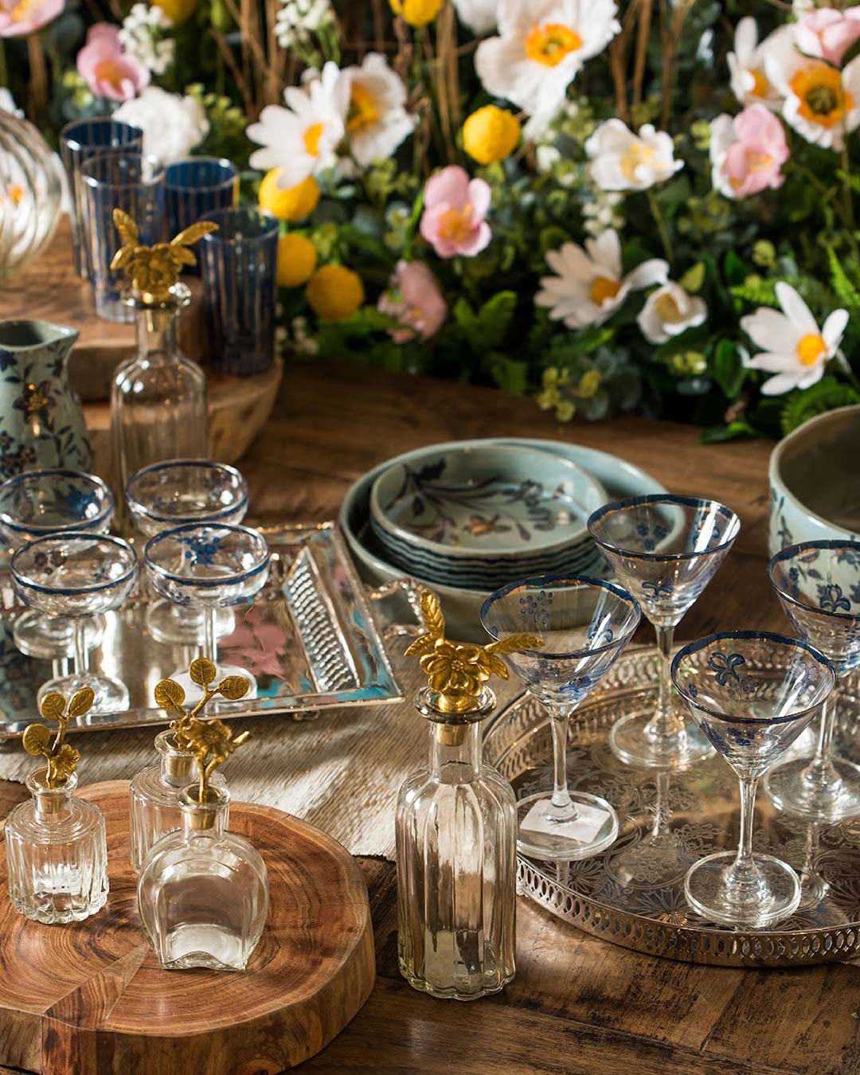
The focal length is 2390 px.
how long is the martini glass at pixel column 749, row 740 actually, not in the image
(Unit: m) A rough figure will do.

Approx. 0.2 m.

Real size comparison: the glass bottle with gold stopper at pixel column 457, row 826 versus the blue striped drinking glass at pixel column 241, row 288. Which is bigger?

The glass bottle with gold stopper.

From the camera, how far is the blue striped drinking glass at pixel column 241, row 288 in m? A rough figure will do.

Approx. 2.0 m.

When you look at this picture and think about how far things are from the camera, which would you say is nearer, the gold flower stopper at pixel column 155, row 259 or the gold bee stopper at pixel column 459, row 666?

The gold bee stopper.

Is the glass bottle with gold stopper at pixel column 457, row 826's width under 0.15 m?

Yes.

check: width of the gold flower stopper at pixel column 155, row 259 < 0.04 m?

No.

